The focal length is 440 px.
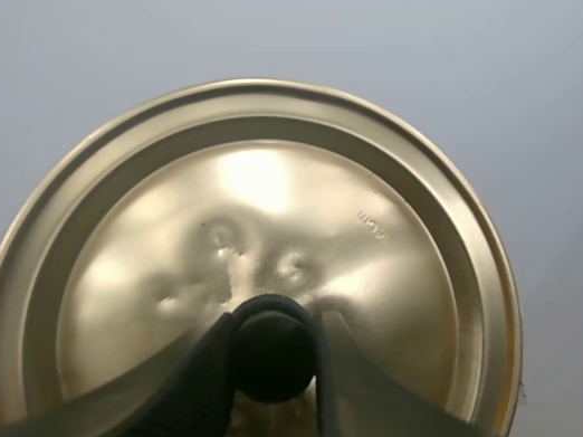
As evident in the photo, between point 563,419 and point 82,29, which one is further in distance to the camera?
point 563,419

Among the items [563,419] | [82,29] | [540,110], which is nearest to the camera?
[82,29]

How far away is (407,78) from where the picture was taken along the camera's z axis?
407mm

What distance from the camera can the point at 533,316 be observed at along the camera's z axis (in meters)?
0.460

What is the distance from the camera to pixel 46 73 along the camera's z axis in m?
0.386

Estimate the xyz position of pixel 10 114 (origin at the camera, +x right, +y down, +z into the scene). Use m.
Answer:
(-0.239, -0.089, 0.385)

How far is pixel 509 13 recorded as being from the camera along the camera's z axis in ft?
1.344

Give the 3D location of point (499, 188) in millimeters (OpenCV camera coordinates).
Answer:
(212, -31, 428)

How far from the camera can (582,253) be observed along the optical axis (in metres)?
0.456

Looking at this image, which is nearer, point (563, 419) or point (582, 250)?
point (582, 250)

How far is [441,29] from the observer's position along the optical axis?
0.406m

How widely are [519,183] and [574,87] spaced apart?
0.370 feet

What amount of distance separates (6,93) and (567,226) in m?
0.556

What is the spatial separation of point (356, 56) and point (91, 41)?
235 mm

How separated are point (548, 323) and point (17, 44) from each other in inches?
23.23

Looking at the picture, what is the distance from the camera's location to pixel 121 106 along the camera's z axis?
0.392 m

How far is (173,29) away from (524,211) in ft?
1.261

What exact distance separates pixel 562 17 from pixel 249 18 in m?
0.309

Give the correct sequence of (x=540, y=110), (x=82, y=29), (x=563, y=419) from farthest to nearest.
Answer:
1. (x=563, y=419)
2. (x=540, y=110)
3. (x=82, y=29)

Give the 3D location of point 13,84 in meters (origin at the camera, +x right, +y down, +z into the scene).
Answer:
(-0.236, -0.114, 0.384)

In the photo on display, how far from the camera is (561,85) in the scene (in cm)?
42.2

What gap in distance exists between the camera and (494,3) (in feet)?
1.337

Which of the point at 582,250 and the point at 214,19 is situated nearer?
the point at 214,19
